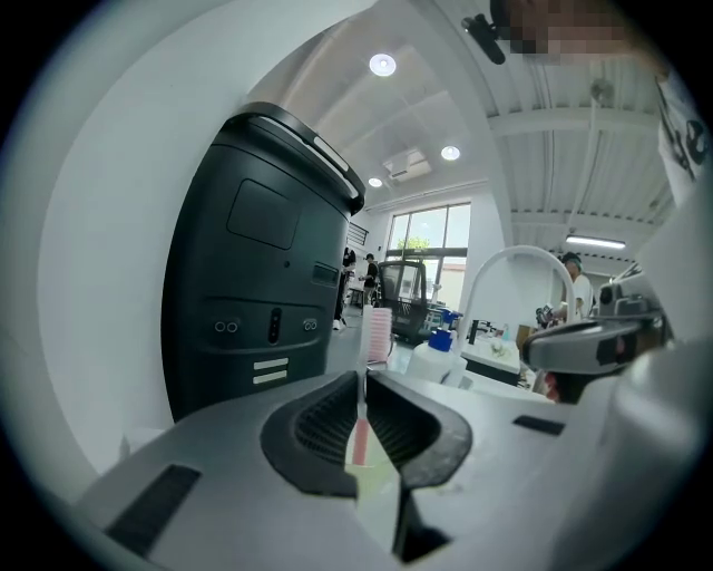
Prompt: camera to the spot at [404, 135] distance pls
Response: About 3711mm

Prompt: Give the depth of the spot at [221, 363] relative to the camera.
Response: About 288mm

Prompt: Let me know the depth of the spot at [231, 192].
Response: About 268mm

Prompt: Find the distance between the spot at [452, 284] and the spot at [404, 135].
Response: About 4551mm

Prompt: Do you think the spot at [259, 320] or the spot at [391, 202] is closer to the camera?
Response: The spot at [259, 320]

